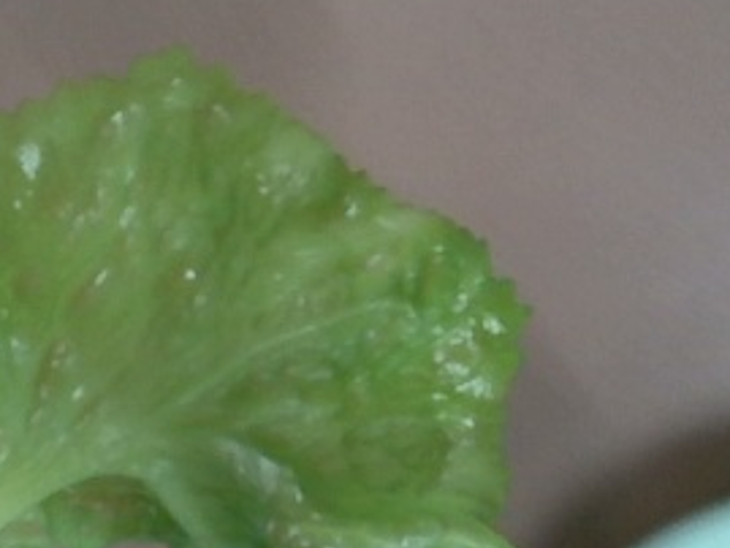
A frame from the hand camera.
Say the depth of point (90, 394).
around 15.2cm
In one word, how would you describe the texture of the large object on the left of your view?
Crinkled
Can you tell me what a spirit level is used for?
A spirit level is used to check whether a surface is perfectly horizontal or vertical.
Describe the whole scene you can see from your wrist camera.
A green, crinkled leaf that looks like lettuce fills much of the left side of the view, with shiny highlights on its surface. Behind it is a plain, dull pinkish-grey surface. At the bottom right, a pale mint-coloured curved edge pokes into view with a dark shadow beside it.
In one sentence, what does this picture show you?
It shows a slightly blurry close-up of a leafy green that looks like lettuce against a plain pinkish-grey surface.
